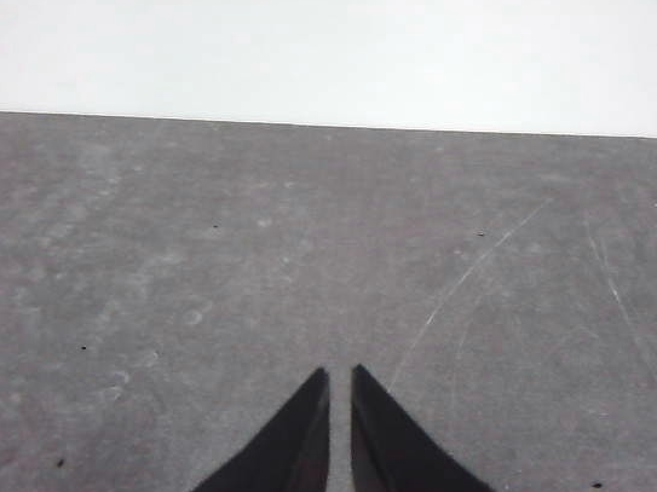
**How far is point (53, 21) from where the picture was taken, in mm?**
Point (53, 21) sits about 629 millimetres away.

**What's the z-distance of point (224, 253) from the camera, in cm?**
Somewhere near 42.1 centimetres.

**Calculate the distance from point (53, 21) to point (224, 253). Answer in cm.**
Just about 40.4 centimetres.

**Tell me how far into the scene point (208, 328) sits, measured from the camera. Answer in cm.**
Maybe 34.1 centimetres.

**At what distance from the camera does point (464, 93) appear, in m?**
0.667 metres from the camera.

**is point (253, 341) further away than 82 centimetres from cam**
No

